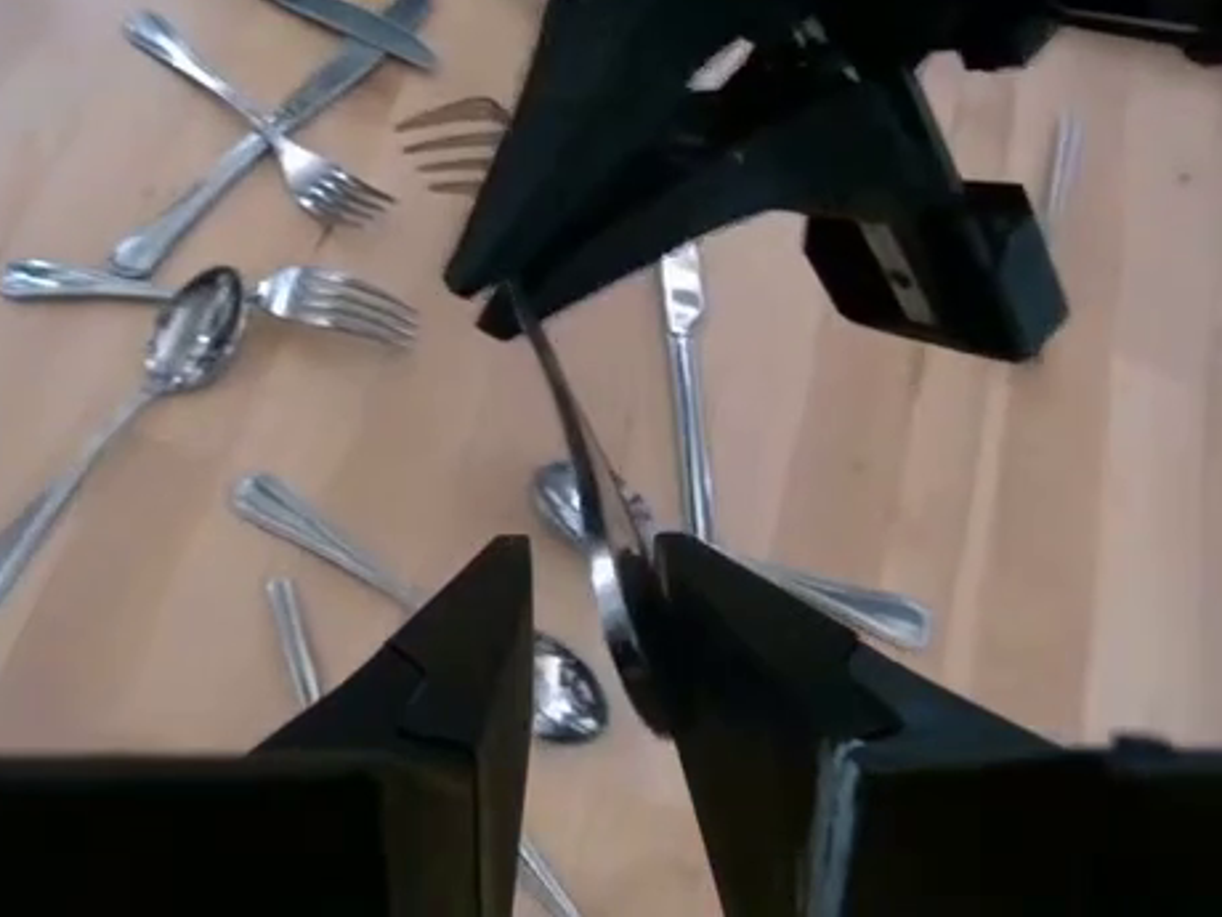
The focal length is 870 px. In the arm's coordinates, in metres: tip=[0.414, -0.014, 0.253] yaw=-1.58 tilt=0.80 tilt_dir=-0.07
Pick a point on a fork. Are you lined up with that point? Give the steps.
Fork: at (333, 195)
Where the gripper would land if lowered straight down: (493, 752)
Error right in the picture ≈ -0.082 m
Error up in the picture ≈ 0.250 m
Picture right, in the arm's axes = (cos(yaw), sin(yaw)) = (cos(-1.58), sin(-1.58)) = (-0.009, -1.000)
Picture up, in the arm's axes = (-sin(yaw), cos(yaw)) = (1.000, -0.009)
Move = error right × picture right + error up × picture up = -0.082 × (-0.009, -1.000) + 0.250 × (1.000, -0.009) = (0.251, 0.080) m
Target = tip + move = (0.414, -0.014) + (0.251, 0.080) = (0.665, 0.066) m
Distance to move = √(0.251² + 0.080²) = 0.263 m
Lined up (within 0.02 m)? 0.263 ≥ 0.02, so no
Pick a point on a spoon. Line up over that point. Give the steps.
Spoon: at (203, 317)
Where the gripper would land if lowered straight down: (493, 752)
Error right in the picture ≈ -0.131 m
Error up in the picture ≈ 0.174 m
Picture right, in the arm's axes = (cos(yaw), sin(yaw)) = (cos(-1.58), sin(-1.58)) = (-0.009, -1.000)
Picture up, in the arm's axes = (-sin(yaw), cos(yaw)) = (1.000, -0.009)
Move = error right × picture right + error up × picture up = -0.131 × (-0.009, -1.000) + 0.174 × (1.000, -0.009) = (0.175, 0.129) m
Target = tip + move = (0.414, -0.014) + (0.175, 0.129) = (0.589, 0.115) m
Distance to move = √(0.175² + 0.129²) = 0.217 m
Lined up before moving (within 0.02 m)? 0.217 ≥ 0.02, so no
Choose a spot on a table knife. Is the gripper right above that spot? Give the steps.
Table knife: at (150, 243)
Where the gripper would land if lowered straight down: (493, 752)
Error right in the picture ≈ -0.165 m
Error up in the picture ≈ 0.218 m
Picture right, in the arm's axes = (cos(yaw), sin(yaw)) = (cos(-1.58), sin(-1.58)) = (-0.009, -1.000)
Picture up, in the arm's axes = (-sin(yaw), cos(yaw)) = (1.000, -0.009)
Move = error right × picture right + error up × picture up = -0.165 × (-0.009, -1.000) + 0.218 × (1.000, -0.009) = (0.219, 0.163) m
Target = tip + move = (0.414, -0.014) + (0.219, 0.163) = (0.633, 0.149) m
Distance to move = √(0.219² + 0.163²) = 0.273 m
Lined up (within 0.02 m)? 0.273 ≥ 0.02, so no
